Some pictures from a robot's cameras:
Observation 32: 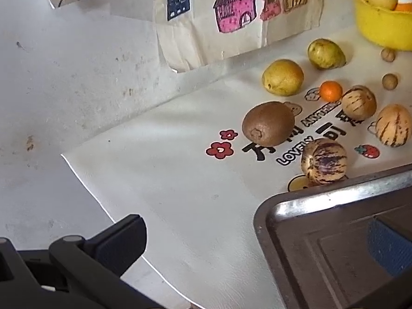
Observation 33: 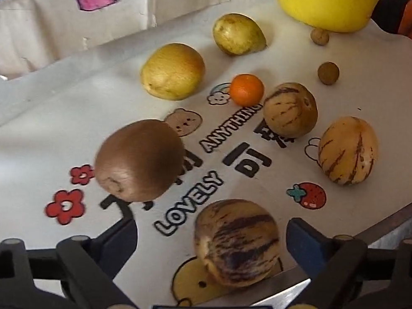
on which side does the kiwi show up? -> left
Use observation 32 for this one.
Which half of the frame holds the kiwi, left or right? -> right
